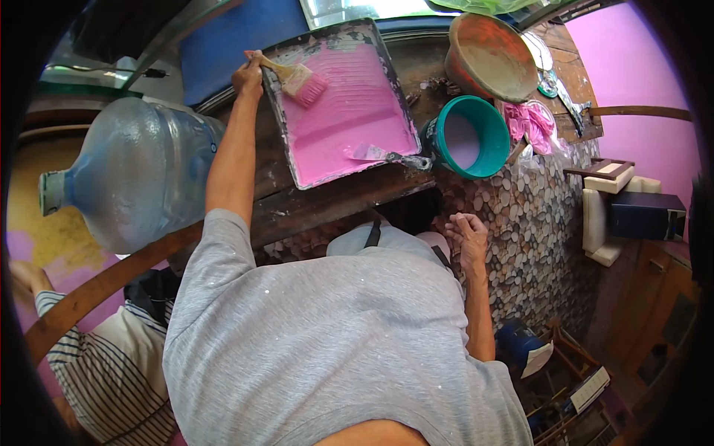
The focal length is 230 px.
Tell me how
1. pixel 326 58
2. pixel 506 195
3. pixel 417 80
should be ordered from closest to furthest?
pixel 326 58, pixel 417 80, pixel 506 195

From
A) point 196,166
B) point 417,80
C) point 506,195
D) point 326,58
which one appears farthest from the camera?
point 506,195

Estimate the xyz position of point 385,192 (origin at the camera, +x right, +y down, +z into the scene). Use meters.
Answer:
(0.066, -0.089, 0.563)

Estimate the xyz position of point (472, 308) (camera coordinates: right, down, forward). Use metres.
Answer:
(0.223, 0.156, 0.387)

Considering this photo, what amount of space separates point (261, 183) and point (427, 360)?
0.528 meters

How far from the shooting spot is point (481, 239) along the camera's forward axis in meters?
0.402

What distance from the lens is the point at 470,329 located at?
1.259 ft

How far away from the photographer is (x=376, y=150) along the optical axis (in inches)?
18.70

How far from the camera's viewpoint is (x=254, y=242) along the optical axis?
1.883 ft

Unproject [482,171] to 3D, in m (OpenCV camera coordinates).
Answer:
(0.266, -0.121, 0.428)

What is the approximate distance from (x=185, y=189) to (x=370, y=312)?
0.362 m

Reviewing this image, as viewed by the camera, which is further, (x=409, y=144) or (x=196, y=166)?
(x=409, y=144)

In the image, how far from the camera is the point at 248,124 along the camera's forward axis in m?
0.319

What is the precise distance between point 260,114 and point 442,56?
0.503 meters

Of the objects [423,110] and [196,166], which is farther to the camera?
[423,110]

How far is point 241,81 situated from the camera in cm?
31.9

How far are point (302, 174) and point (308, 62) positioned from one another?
0.271 m

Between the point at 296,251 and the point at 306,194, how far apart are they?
878mm

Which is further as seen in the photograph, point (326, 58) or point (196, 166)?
point (326, 58)

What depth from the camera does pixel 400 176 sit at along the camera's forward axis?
1.803 ft

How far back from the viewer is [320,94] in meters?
0.437

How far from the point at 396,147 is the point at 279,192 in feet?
1.007

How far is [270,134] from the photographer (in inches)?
19.04
